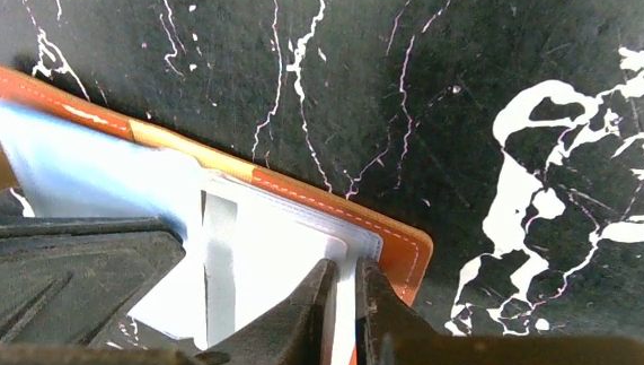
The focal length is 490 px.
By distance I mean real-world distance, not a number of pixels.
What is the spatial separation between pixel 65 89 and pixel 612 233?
6.74 inches

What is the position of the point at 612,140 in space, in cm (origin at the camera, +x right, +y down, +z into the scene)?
(6.2, -0.9, 9.8)

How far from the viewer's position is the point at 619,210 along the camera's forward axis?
0.106 metres

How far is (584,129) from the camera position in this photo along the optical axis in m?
0.100

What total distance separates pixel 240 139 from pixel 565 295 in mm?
102

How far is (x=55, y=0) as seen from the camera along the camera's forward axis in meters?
0.150

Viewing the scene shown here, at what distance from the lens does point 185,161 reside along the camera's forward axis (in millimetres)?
158

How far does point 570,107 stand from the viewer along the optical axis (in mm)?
99

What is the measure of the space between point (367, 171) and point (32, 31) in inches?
4.50

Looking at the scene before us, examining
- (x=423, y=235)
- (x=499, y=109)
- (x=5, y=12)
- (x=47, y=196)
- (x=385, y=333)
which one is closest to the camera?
(x=385, y=333)

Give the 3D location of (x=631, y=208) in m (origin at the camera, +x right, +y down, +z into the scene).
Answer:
(0.070, 0.006, 0.104)

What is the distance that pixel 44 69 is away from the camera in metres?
0.171

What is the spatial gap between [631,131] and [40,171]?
0.616ft

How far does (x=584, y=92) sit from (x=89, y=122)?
0.486ft

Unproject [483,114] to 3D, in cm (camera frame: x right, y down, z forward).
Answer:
(3.7, -1.5, 10.9)

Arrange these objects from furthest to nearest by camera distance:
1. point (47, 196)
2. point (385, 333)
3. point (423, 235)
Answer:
point (47, 196), point (423, 235), point (385, 333)

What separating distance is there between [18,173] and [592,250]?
0.196 meters

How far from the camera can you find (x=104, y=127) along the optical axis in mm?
167

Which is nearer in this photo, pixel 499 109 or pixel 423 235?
pixel 499 109

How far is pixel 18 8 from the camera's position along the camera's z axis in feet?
0.523

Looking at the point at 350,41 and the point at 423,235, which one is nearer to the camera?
the point at 350,41

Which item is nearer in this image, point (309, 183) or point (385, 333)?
point (385, 333)

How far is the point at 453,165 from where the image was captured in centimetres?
12.0
